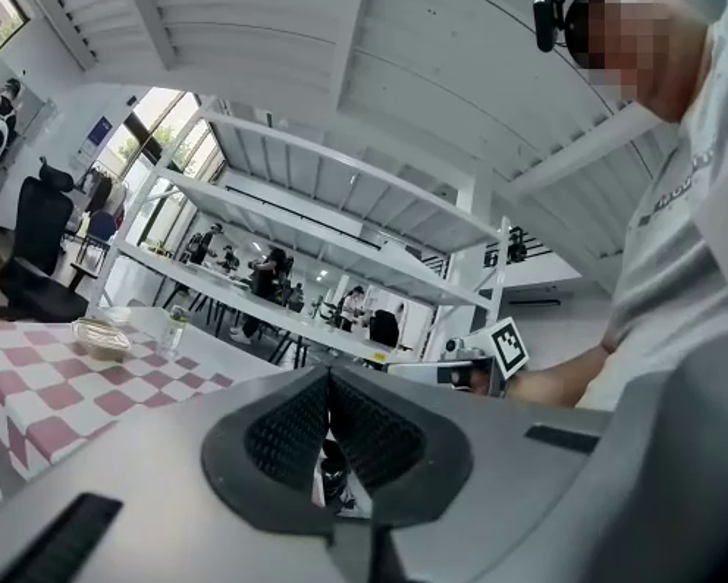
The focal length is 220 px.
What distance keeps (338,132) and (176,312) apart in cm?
170.4

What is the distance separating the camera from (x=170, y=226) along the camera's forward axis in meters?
4.343

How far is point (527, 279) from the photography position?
3539mm

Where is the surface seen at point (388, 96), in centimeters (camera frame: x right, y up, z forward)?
(25.0, 152.3, 137.9)

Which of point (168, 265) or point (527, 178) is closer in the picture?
point (168, 265)

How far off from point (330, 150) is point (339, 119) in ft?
2.895

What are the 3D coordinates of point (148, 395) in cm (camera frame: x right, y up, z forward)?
(-47.2, -26.0, 34.9)

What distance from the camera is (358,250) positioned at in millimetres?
947

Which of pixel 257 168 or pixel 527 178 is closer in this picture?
pixel 257 168

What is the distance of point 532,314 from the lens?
402.1cm

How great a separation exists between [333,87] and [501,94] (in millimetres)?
1208

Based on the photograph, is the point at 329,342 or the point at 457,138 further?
the point at 457,138

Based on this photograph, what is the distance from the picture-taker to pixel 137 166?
261.0 centimetres

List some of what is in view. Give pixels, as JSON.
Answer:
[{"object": "table", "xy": [35, 388]}]

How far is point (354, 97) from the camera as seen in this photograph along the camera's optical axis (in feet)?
4.762

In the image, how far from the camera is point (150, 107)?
2.129 m

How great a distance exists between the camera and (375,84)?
1292 mm

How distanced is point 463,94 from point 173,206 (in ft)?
21.217
